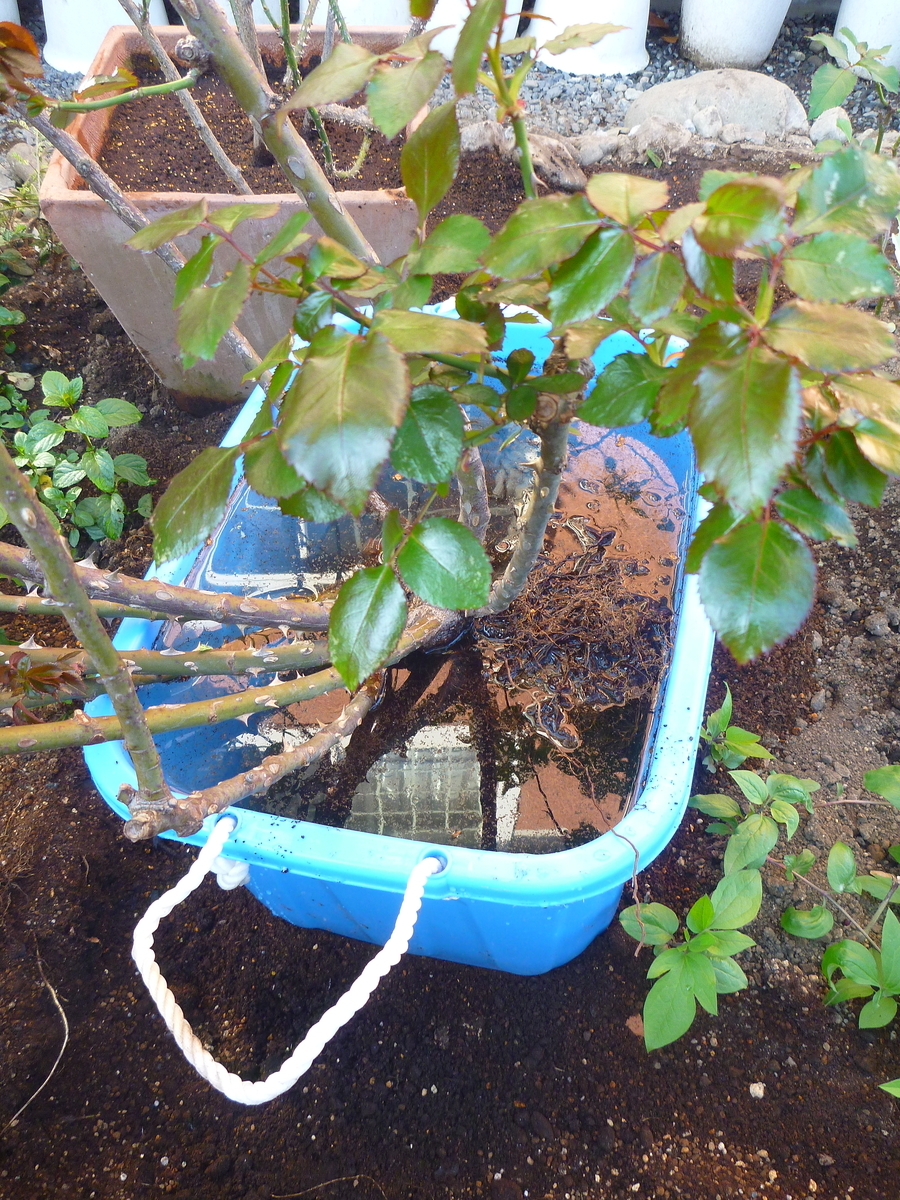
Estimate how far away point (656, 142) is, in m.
1.414
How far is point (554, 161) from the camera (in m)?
1.371
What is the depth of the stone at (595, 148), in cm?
152.2
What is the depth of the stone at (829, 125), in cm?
187.0
